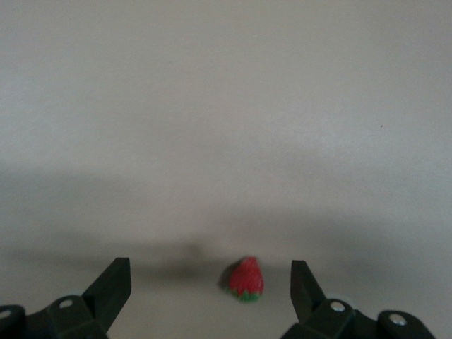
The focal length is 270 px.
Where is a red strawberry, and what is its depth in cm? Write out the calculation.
Position in the image: (245, 280)
Edge pixels: (246, 258), (246, 301)
Size in the image = 301 - 258 = 43 px
Real size ≈ 3.6 cm
Depth = focal length * real size / size in the image = 270 * 3.6 / 43 = 22.6 cm
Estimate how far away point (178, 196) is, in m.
0.24
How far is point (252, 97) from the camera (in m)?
0.25
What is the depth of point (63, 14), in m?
0.22
